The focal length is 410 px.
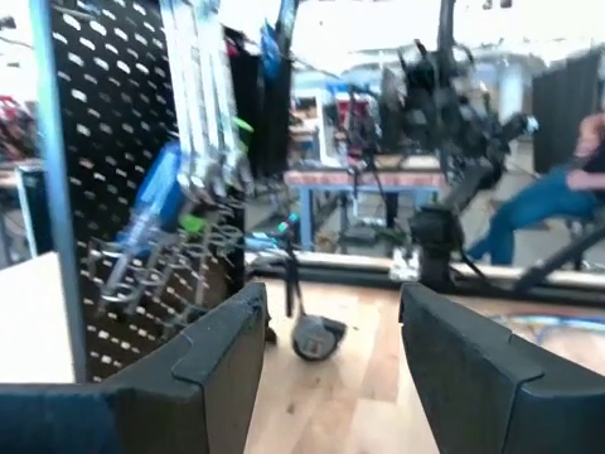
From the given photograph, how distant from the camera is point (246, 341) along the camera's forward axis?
80 mm

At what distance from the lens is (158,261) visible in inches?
14.66

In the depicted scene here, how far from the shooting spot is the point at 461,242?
725 mm

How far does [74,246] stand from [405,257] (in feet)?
2.284

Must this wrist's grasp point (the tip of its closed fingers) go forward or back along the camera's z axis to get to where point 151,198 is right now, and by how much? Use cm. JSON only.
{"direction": "forward", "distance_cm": 18.6}

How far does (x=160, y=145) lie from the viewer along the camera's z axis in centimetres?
39.3

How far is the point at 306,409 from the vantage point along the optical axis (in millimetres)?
455

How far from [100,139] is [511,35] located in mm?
4892

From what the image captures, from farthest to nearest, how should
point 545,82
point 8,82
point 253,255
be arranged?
point 545,82
point 8,82
point 253,255

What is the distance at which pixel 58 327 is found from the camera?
67.2 cm

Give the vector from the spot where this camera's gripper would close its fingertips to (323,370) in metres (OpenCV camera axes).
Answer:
(0.017, 0.165, 0.418)

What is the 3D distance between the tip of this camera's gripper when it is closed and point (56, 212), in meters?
0.267

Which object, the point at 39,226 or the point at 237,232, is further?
the point at 39,226

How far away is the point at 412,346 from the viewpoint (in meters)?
0.096

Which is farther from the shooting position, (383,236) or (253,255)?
(383,236)

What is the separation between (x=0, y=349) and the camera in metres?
0.602

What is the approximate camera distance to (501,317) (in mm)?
643

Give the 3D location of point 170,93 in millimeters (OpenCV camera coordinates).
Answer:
(-128, -130, 398)

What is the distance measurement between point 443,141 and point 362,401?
1.196 feet

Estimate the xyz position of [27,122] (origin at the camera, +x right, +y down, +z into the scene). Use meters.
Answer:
(-2.331, -0.881, 3.425)

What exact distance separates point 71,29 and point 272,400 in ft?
1.338

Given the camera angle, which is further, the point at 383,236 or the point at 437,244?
the point at 383,236

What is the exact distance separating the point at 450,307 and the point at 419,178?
1922 millimetres

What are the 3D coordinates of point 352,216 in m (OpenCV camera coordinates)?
(0.420, -0.090, 3.455)

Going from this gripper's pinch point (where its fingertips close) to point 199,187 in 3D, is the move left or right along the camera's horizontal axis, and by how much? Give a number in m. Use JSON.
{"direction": "left", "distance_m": 0.073}

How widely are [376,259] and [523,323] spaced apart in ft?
1.179

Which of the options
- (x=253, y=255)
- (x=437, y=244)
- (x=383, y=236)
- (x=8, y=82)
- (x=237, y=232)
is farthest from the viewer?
(x=8, y=82)
